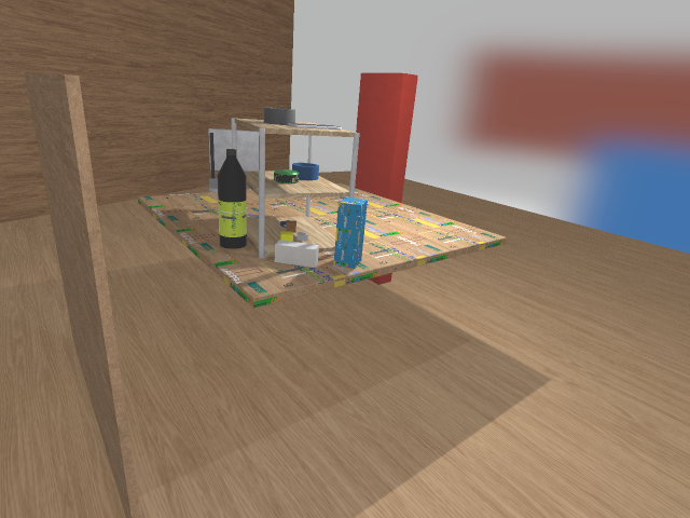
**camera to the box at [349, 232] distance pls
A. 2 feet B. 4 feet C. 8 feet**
B

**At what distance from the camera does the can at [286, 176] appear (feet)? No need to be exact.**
5 feet.

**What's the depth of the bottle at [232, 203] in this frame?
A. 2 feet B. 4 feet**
B

